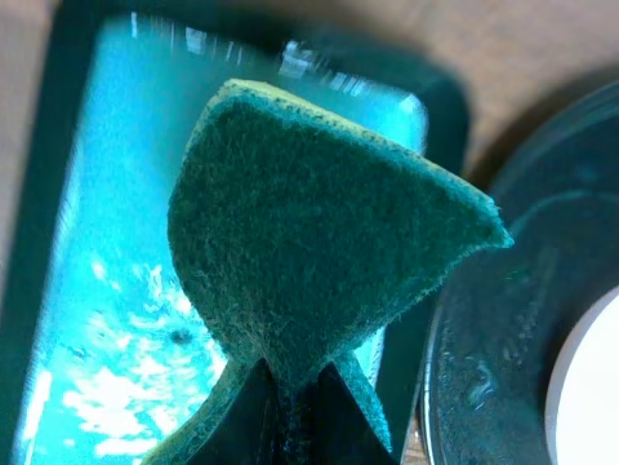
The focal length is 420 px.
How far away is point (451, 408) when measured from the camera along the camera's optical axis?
24.9cm

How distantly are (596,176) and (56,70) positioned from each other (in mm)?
310

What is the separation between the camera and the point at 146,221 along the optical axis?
0.655 ft

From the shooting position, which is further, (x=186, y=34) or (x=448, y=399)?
(x=448, y=399)

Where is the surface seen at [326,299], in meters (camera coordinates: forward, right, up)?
(0.088, 0.004, -0.014)

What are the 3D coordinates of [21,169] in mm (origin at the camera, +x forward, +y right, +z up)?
(188, -134, 29)

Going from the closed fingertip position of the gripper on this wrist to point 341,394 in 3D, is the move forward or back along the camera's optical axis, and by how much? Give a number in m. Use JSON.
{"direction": "back", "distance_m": 0.021}

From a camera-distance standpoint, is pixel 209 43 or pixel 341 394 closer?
pixel 341 394

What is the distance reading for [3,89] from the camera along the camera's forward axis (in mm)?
185

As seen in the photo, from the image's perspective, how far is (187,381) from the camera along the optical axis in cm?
20.9

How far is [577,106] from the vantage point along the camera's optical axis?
0.245 m

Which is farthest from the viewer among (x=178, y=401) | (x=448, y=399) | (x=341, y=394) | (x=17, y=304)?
(x=448, y=399)

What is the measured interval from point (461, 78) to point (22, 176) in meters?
0.236

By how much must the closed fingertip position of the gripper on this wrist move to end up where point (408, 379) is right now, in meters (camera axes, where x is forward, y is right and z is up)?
(0.136, 0.059, -0.046)

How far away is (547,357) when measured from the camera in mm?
268

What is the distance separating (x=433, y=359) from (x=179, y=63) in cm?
20.8

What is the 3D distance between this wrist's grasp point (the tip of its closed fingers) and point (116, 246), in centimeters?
13.7

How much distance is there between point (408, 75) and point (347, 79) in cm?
3.7

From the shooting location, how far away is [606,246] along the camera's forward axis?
0.901 ft

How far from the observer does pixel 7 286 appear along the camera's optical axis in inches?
7.20

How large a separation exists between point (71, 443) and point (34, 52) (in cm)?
18.6

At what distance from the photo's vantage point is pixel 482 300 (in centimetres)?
25.2

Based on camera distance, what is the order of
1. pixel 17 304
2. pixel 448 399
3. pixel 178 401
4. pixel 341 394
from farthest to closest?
pixel 448 399, pixel 178 401, pixel 17 304, pixel 341 394

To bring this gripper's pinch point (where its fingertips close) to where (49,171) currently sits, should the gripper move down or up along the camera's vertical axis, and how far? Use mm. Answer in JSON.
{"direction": "up", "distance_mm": 62}

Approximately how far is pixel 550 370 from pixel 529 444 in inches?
1.94

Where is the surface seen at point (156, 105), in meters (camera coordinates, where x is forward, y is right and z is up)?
(0.198, -0.074, 0.061)

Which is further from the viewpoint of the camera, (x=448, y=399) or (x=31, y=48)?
(x=448, y=399)
